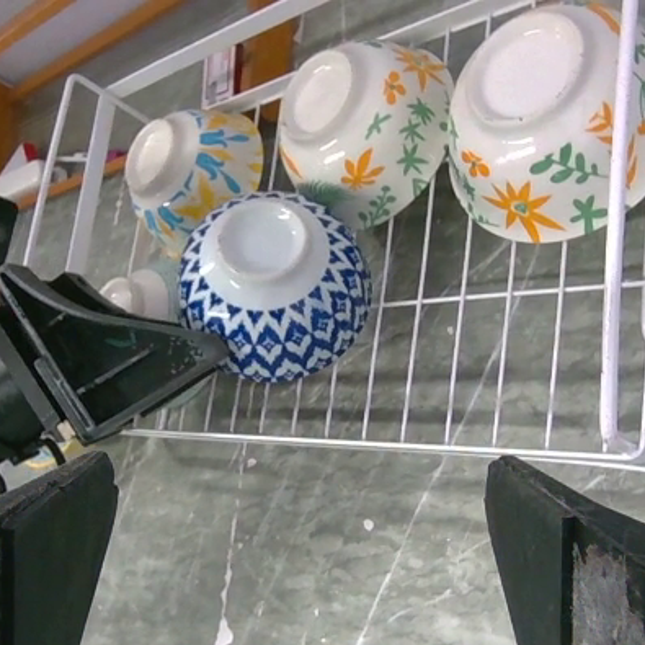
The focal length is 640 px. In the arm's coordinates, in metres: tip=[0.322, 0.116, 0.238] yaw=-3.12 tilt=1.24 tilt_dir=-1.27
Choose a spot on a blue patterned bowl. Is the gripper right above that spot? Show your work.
Blue patterned bowl: at (273, 270)
Going straight down, the gripper lands at: (597, 512)
Gap right in the image: about -0.115 m
Gap up in the image: about 0.122 m
Image right, in the arm's axes = (cos(yaw), sin(yaw)) = (cos(-3.12), sin(-3.12)) = (-1.000, -0.022)
Image up, in the arm's axes = (-sin(yaw), cos(yaw)) = (0.022, -1.000)
Move = gap right * image right + gap up * image up = -0.115 * (-1.000, -0.022) + 0.122 * (0.022, -1.000) = (0.118, -0.119) m
Goal = tip + move = (0.322, 0.116) + (0.118, -0.119) = (0.440, -0.003) m
Distance to move = sqrt(0.118^2 + (-0.119)^2) = 0.168 m
Lined up (within 0.02 m)? 0.168 >= 0.02, so no
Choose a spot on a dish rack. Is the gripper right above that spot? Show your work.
Dish rack: at (585, 391)
Going straight down, the gripper lands at: (597, 512)
Gap right in the image: about 0.000 m
Gap up in the image: about 0.064 m
Image right, in the arm's axes = (cos(yaw), sin(yaw)) = (cos(-3.12), sin(-3.12)) = (-1.000, -0.022)
Image up, in the arm's axes = (-sin(yaw), cos(yaw)) = (0.022, -1.000)
Move = gap right * image right + gap up * image up = 0.000 * (-1.000, -0.022) + 0.064 * (0.022, -1.000) = (0.001, -0.064) m
Goal = tip + move = (0.322, 0.116) + (0.001, -0.064) = (0.323, 0.052) m
Distance to move = sqrt(0.001^2 + (-0.064)^2) = 0.064 m
Lined up (within 0.02 m)? 0.064 >= 0.02, so no
